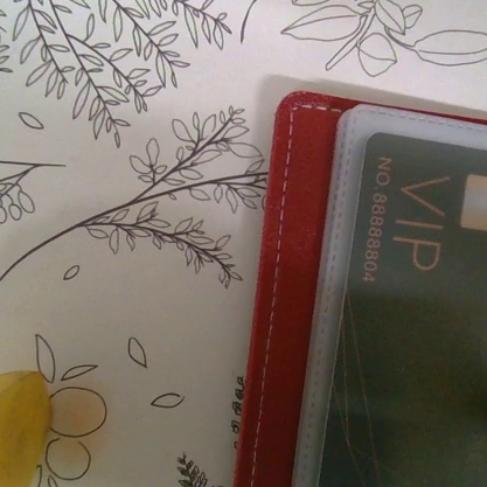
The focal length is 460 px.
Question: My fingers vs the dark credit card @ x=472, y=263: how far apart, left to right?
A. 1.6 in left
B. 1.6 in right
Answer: B

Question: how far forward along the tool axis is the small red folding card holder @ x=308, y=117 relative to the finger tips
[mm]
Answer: 25 mm

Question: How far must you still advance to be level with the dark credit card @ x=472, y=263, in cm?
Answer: 1.0 cm

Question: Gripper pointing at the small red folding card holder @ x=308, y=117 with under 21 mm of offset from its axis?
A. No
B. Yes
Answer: A

